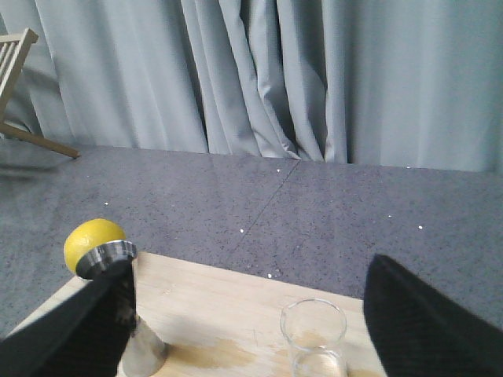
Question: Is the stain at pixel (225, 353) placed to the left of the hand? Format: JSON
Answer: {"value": true}

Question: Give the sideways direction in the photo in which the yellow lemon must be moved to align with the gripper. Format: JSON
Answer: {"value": "right"}

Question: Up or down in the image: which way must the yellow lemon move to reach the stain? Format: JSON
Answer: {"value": "down"}

